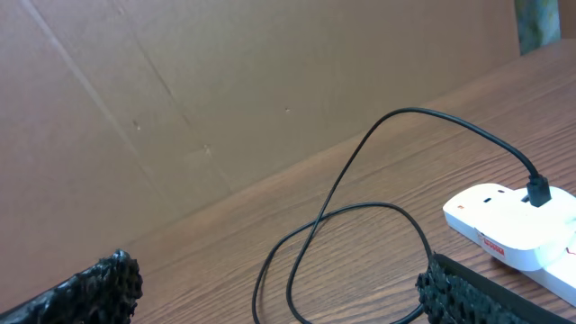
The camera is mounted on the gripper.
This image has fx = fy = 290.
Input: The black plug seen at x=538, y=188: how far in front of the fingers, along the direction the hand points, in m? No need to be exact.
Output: 0.12 m
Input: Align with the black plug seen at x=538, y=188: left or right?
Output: right
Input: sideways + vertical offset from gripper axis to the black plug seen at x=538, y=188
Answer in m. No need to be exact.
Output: right by 0.19 m / down by 0.04 m
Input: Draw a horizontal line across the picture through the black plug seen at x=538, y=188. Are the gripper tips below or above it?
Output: below
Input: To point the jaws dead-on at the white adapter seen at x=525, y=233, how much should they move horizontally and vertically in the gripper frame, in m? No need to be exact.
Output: right by 0.18 m / down by 0.07 m
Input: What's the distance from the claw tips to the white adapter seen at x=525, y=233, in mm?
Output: 216 mm
